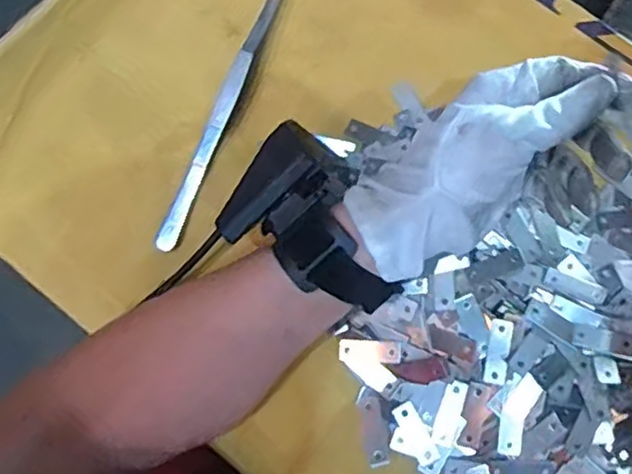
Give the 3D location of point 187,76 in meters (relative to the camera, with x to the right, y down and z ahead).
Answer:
(-0.080, -0.102, 0.397)

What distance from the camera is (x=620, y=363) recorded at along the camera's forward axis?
33.4 cm

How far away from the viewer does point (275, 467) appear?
1.206 ft

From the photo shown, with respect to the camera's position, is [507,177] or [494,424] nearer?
[507,177]

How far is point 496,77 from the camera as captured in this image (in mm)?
294

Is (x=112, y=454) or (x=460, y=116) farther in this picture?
(x=112, y=454)

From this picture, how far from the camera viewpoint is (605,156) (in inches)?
11.50

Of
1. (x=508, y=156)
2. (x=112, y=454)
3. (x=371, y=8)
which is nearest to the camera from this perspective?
(x=508, y=156)

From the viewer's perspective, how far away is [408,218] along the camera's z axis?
28.8 centimetres

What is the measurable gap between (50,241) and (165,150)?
9.0 centimetres

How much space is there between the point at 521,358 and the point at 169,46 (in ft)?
0.94

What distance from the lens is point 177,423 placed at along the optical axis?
335 mm

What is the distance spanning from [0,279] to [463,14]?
97.7cm

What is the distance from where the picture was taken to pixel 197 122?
0.40 metres

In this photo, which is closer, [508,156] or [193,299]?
[508,156]

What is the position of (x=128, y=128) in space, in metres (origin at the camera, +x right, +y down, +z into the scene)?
(-0.115, -0.069, 0.401)

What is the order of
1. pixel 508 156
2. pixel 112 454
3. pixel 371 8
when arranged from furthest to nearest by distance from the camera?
1. pixel 371 8
2. pixel 112 454
3. pixel 508 156

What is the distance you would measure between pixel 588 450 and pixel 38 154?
367 mm

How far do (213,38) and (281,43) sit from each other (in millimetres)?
43

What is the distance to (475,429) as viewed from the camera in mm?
351

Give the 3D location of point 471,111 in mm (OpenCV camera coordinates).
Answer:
(73, -59, 282)

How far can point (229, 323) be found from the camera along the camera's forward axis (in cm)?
32.9

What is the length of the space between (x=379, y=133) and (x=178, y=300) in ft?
0.51
